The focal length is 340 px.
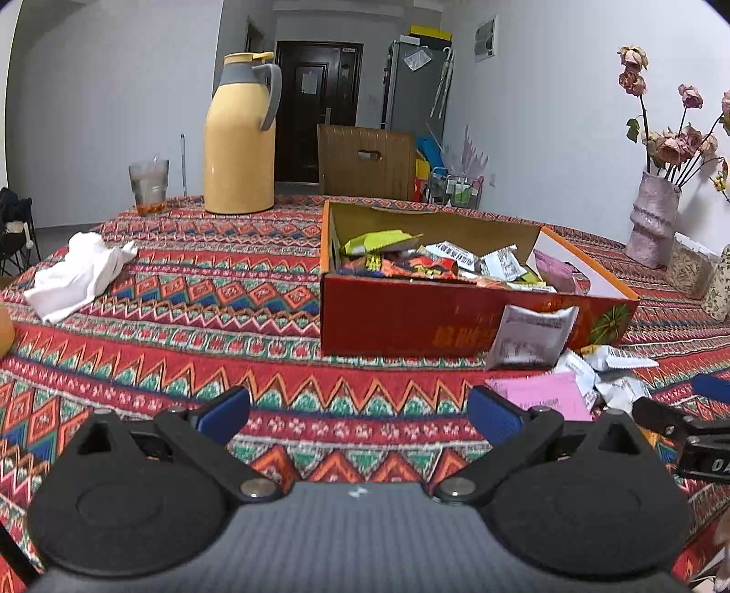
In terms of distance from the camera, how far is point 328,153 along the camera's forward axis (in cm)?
113.5

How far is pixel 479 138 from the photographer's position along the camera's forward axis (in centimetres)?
204.4

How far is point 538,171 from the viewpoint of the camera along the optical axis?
138.6 centimetres

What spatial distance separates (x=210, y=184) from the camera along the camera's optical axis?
56.6 cm

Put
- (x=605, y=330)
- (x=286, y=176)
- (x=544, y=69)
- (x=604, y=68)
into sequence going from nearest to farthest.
(x=605, y=330), (x=604, y=68), (x=544, y=69), (x=286, y=176)

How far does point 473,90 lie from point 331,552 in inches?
108.09

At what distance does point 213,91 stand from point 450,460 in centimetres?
290.7

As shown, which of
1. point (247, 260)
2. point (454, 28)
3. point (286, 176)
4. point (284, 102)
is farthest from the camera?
point (286, 176)

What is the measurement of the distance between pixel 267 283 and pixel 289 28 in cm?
490.6

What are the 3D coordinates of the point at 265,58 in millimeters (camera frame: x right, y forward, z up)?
(-167, 474, 437)

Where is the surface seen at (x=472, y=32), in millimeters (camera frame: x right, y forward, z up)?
(890, 1939, 2150)

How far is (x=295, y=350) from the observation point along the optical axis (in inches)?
10.54

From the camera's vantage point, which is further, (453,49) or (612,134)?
(453,49)

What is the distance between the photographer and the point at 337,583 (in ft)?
0.119

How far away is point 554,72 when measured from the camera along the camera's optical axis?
3.670 ft

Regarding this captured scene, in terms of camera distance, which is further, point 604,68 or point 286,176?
point 286,176

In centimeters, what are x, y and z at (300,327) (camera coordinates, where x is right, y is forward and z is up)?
(-5.2, 29.7, -2.0)

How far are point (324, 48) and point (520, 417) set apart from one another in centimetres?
505.8

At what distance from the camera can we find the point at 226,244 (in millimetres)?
453

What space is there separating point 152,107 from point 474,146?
257.4cm

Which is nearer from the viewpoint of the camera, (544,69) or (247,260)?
(247,260)

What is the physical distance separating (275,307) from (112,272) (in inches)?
8.29

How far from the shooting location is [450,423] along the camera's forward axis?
0.215 m
